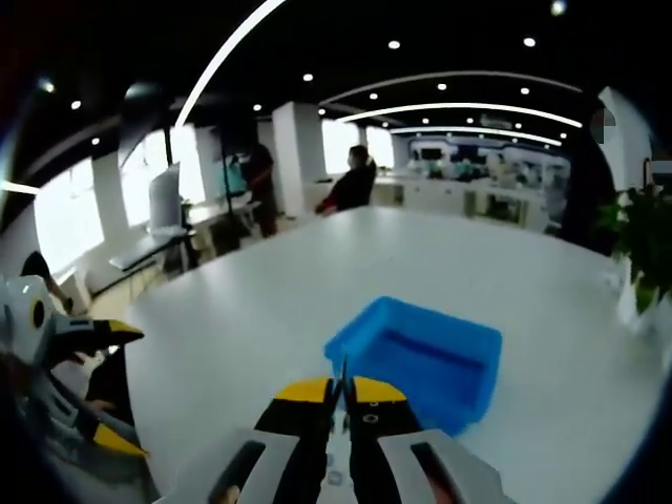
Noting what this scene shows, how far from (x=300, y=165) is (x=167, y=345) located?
12.467ft

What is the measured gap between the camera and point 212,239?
2.366 metres

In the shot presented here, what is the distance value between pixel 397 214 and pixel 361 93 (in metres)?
4.013

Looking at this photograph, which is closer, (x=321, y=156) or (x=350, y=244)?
(x=350, y=244)

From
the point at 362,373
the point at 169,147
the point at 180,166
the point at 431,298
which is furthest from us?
the point at 169,147

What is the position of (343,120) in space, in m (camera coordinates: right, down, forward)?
(0.126, -3.522, 4.444)

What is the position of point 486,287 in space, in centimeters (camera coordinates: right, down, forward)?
(29.4, 3.7, 37.1)

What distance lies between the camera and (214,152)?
148.7 centimetres

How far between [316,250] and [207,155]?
13.554ft

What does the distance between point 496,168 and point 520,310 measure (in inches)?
201.66

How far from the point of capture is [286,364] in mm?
266

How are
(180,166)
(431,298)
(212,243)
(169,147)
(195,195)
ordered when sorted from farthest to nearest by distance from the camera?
(195,195)
(212,243)
(169,147)
(180,166)
(431,298)

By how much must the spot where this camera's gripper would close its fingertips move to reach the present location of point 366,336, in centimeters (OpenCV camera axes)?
(3.2, 2.6, 15.1)

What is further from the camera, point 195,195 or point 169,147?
point 195,195

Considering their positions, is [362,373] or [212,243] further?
[212,243]

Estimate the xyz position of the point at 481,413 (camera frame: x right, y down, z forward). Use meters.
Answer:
(0.115, 0.116, 0.123)

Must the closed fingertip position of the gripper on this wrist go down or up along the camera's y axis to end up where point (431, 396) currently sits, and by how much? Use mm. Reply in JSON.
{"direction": "down", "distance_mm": 47}

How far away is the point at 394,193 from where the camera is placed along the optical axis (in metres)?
3.649

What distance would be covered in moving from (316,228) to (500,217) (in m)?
4.127

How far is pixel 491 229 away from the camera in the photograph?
0.690 meters

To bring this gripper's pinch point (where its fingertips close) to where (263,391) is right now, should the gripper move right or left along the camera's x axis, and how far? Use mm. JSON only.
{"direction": "left", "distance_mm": 94}

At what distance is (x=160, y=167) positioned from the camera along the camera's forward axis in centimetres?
265.3

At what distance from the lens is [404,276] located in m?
0.448

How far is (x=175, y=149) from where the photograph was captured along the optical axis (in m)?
2.775

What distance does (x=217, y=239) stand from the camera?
2.324 metres

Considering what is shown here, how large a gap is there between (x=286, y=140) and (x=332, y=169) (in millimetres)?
1529

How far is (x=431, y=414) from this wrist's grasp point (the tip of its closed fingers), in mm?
114
